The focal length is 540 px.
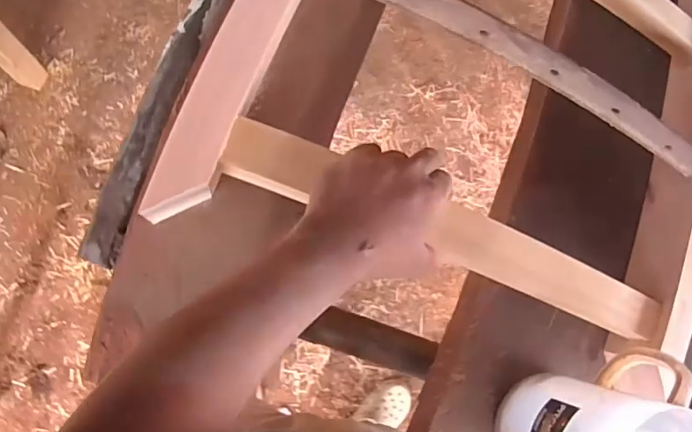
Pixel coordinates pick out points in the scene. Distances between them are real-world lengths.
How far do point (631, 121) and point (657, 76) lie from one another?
285 millimetres

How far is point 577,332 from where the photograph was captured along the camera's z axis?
57.3 cm

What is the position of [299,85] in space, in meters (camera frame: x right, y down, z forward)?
(-0.047, -0.133, 0.538)

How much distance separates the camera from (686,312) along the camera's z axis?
494 millimetres

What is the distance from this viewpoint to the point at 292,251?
15.04 inches

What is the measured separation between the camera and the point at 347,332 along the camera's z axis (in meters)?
0.569

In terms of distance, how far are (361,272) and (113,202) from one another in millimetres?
288

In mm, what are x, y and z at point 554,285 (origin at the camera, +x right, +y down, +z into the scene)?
(195, 62, 481)

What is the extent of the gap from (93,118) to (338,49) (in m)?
0.962

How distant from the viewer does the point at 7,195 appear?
121.0 centimetres

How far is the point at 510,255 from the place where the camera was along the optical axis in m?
0.479

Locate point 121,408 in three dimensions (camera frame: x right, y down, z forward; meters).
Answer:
(-0.135, 0.110, 0.288)

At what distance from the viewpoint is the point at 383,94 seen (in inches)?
56.61

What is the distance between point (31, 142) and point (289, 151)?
111.6 centimetres

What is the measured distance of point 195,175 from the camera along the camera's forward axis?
41.7 centimetres

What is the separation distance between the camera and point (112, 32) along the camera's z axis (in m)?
1.302

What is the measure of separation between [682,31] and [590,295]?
35.9 centimetres
